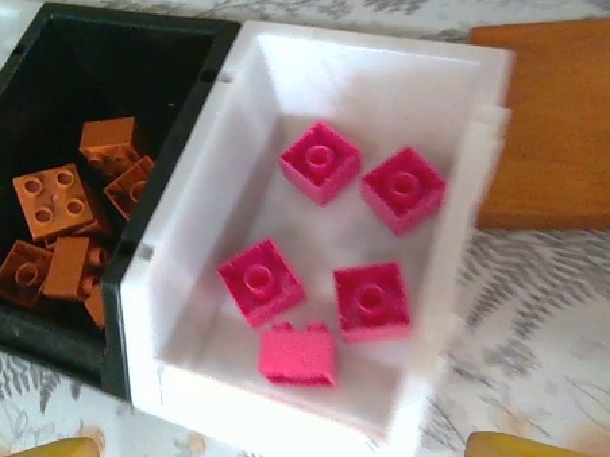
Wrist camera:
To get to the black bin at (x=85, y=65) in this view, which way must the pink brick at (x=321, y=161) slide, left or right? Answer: Left.
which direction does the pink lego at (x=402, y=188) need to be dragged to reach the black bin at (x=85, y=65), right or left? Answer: Left.
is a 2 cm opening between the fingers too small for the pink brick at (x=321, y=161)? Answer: Yes.
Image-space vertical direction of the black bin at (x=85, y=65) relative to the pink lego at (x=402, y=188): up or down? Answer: Up.
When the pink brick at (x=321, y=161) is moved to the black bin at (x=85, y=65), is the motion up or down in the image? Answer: Up.
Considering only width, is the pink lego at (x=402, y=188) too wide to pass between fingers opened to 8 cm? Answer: No.
